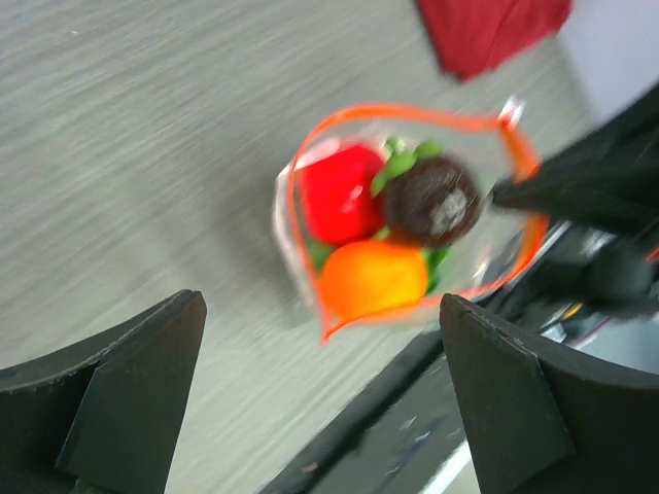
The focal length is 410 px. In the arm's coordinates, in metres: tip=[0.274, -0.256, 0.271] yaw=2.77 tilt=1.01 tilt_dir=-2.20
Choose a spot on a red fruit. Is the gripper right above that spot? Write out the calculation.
Red fruit: pixel (342, 213)
Going straight down, the gripper lands at: (221, 289)
Offset right in the picture ≈ 0.057 m
Offset up in the picture ≈ 0.052 m
Picture right, in the arm's axes = (cos(yaw), sin(yaw)) = (cos(2.77), sin(2.77)) = (-0.932, 0.363)
Picture up, in the arm's axes = (-sin(yaw), cos(yaw)) = (-0.363, -0.932)
Move = offset right · picture right + offset up · picture up = 0.057 · (-0.932, 0.363) + 0.052 · (-0.363, -0.932) = (-0.072, -0.028) m
New position = tip + move = (0.274, -0.256) + (-0.072, -0.028) = (0.202, -0.284) m
Distance to move = √((-0.072)² + (-0.028)²) = 0.077 m
Lined up (within 0.02 m)? 0.077 ≥ 0.02, so no
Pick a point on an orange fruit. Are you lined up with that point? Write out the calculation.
Orange fruit: pixel (369, 277)
Going straight down, the gripper lands at: (221, 289)
Offset right in the picture ≈ 0.071 m
Offset up in the picture ≈ 0.010 m
Picture right, in the arm's axes = (cos(yaw), sin(yaw)) = (cos(2.77), sin(2.77)) = (-0.932, 0.363)
Picture up, in the arm's axes = (-sin(yaw), cos(yaw)) = (-0.363, -0.932)
Move = offset right · picture right + offset up · picture up = 0.071 · (-0.932, 0.363) + 0.010 · (-0.363, -0.932) = (-0.070, 0.016) m
New position = tip + move = (0.274, -0.256) + (-0.070, 0.016) = (0.204, -0.240) m
Distance to move = √((-0.070)² + 0.016²) = 0.072 m
Lined up (within 0.02 m)? 0.072 ≥ 0.02, so no
